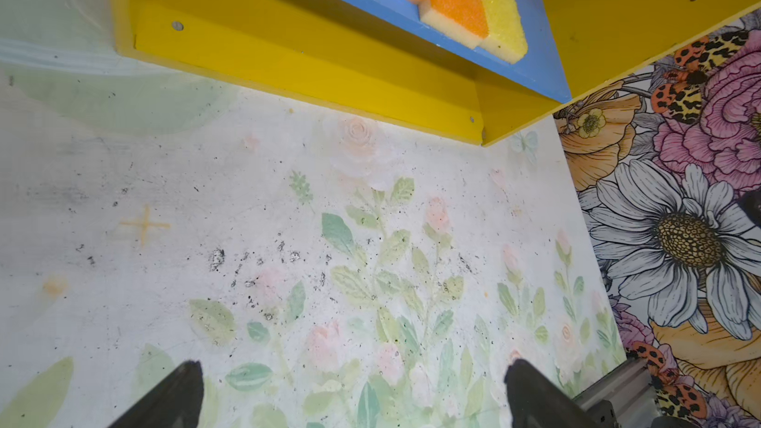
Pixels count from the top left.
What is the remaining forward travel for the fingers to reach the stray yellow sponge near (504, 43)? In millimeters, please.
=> 288 mm
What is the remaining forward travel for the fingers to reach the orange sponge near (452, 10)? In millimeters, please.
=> 245 mm
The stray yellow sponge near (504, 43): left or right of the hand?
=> right
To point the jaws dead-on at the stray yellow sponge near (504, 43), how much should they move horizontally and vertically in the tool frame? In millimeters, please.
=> right 156 mm, up 80 mm
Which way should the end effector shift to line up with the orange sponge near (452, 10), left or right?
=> right
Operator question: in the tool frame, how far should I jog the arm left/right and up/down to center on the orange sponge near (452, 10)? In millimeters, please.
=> right 86 mm, up 105 mm
